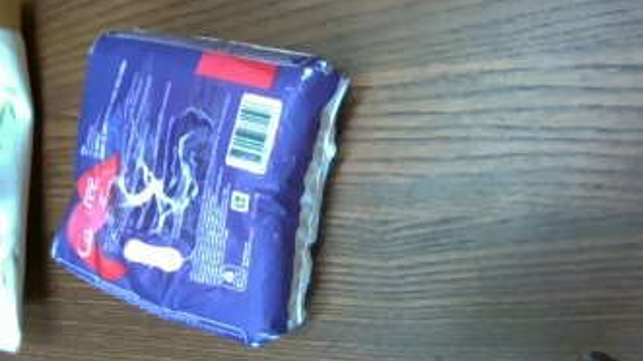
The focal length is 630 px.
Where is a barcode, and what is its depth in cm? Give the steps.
Position in the image: (257, 119)
Edges: (243, 170), (263, 97)
Apparent span = √((263 − 243)² + (170 − 97)²) = 76 px
True span ≈ 3.3 cm
Distance = focal length × true span / apparent span = 630 × 3.3 / 76 = 27.4 cm
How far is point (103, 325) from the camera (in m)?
0.373
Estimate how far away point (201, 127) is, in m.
0.285
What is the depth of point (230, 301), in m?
0.279
